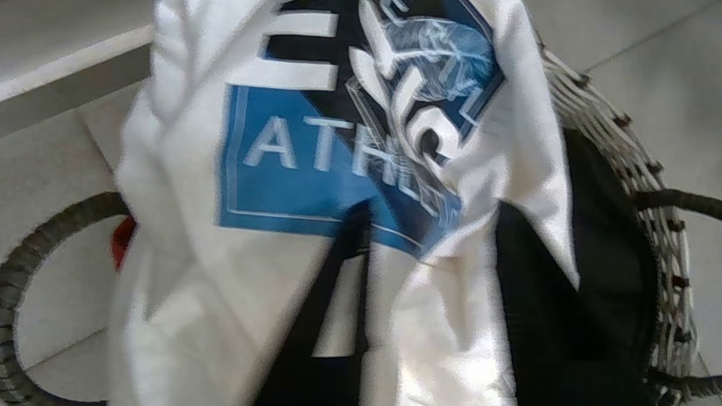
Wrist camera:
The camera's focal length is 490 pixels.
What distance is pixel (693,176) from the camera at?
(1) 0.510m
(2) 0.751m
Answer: (2) 0.751m
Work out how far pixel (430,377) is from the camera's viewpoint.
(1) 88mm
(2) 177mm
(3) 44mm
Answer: (2) 177mm
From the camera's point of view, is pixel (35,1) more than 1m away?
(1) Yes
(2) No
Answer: (2) No
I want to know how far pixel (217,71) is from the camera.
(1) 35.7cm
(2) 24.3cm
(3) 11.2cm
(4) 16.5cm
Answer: (4) 16.5cm
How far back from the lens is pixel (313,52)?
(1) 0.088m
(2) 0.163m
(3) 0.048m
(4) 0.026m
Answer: (2) 0.163m
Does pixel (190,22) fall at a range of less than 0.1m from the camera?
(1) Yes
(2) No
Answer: (2) No
